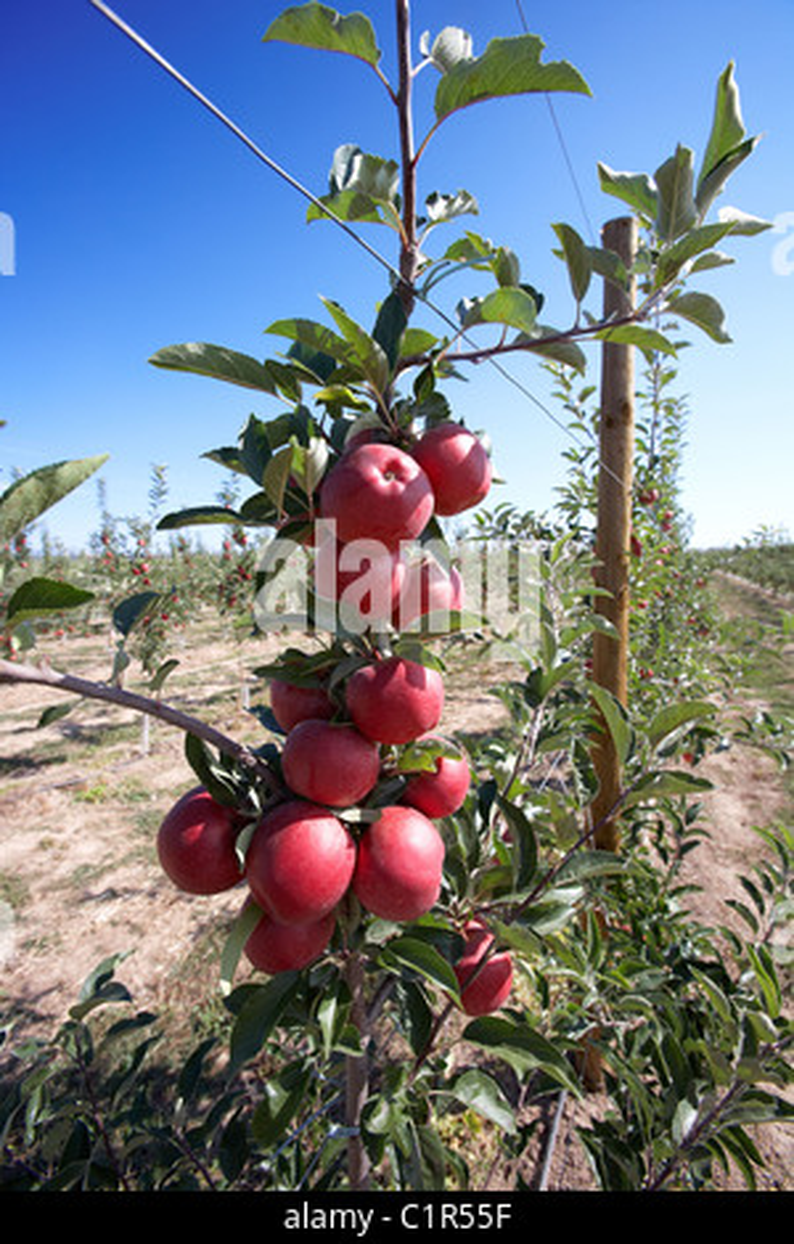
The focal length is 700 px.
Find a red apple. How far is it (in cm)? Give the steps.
Position in the image: (300, 861)
Opposite edges: (289, 922), (308, 800)
Apparent span = sqrt((308 - 289)^2 + (922 - 800)^2) = 123 px
Physical span ≈ 7.8 cm
Depth = focal length * physical span / apparent span = 700 * 7.8 / 123 = 44.4 cm
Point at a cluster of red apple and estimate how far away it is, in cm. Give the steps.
Position in the image: (355, 747)
Opposite edges: (308, 964), (424, 435)
Apparent span = sqrt((424 - 308)^2 + (964 - 435)^2) = 542 px
Physical span ≈ 36.4 cm
Depth = focal length * physical span / apparent span = 700 * 36.4 / 542 = 47.0 cm
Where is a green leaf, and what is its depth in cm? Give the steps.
Position in the image: (504, 75)
Opposite edges: (438, 88), (570, 64)
Apparent span = sqrt((570 - 438)^2 + (88 - 64)^2) = 134 px
Physical span ≈ 9.1 cm
Depth = focal length * physical span / apparent span = 700 * 9.1 / 134 = 47.5 cm
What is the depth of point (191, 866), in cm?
46.3
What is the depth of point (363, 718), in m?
0.476
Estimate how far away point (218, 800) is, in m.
0.484
